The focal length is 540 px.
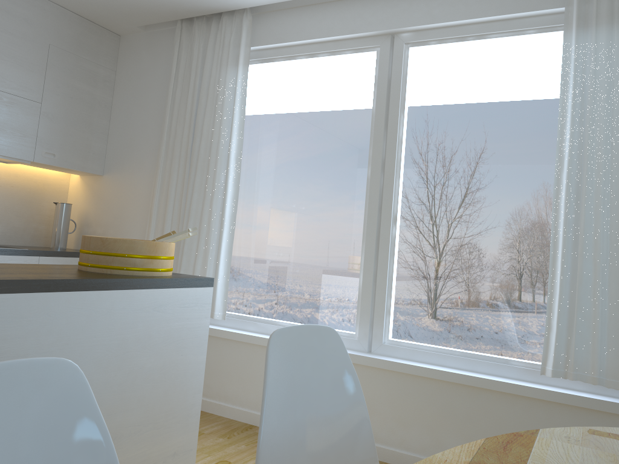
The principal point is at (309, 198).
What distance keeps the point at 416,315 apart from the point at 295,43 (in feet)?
6.26

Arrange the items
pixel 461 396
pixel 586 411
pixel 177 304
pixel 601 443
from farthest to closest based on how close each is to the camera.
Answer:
pixel 461 396
pixel 586 411
pixel 177 304
pixel 601 443

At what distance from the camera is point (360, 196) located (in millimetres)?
3274

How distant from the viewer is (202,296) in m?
2.27

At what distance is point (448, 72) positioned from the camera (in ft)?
10.2

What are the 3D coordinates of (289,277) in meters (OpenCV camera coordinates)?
(-0.13, 0.51, 3.44)

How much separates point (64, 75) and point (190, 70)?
939 millimetres

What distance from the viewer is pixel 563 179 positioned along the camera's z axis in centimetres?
262

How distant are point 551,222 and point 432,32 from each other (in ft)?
4.25

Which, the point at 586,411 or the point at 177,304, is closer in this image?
the point at 177,304

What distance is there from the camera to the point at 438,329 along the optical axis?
9.69 feet

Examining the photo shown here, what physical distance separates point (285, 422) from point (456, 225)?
189 centimetres

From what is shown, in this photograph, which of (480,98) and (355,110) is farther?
(355,110)

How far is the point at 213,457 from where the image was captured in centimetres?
277

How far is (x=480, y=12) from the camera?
2971 mm

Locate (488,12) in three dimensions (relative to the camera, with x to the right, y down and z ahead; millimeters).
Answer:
(985, -1022, 2949)

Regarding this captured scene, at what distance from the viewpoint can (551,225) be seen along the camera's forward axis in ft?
8.66

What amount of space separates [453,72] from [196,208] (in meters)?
1.86

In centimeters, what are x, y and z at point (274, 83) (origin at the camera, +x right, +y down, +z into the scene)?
(-24, -79, 369)

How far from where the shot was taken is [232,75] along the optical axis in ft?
12.1

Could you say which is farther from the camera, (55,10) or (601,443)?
(55,10)

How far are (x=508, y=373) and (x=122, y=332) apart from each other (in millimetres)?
1921

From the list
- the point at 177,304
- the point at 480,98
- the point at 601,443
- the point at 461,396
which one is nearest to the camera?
the point at 601,443
